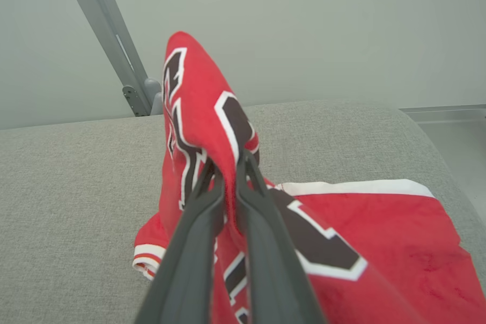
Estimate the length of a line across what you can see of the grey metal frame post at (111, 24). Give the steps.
Actual size ≈ 7.3 cm
Endpoints: (95, 33), (123, 19)
Apparent size = √((123 - 95)² + (33 - 19)²) = 31 px
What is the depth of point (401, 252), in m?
0.21
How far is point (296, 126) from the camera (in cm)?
37.3
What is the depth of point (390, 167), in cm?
31.3
